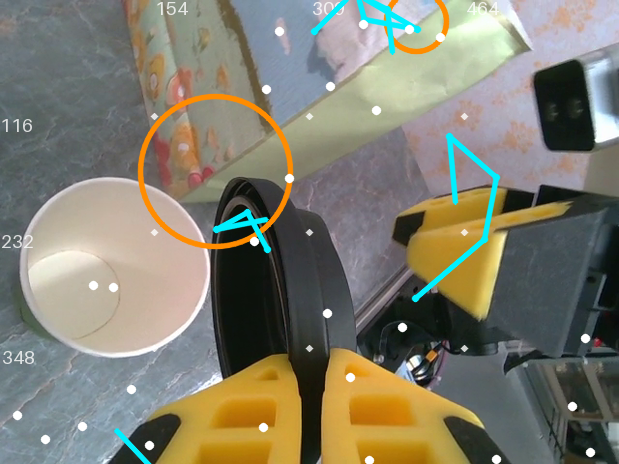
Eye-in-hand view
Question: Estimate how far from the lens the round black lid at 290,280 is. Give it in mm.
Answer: About 83 mm

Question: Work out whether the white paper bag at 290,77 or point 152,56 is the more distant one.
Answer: Point 152,56

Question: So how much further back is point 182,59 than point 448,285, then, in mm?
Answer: About 143 mm

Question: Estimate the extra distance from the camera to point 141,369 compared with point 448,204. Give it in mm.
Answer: About 77 mm

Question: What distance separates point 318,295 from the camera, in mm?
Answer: About 83 mm

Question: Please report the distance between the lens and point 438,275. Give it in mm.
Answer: About 156 mm

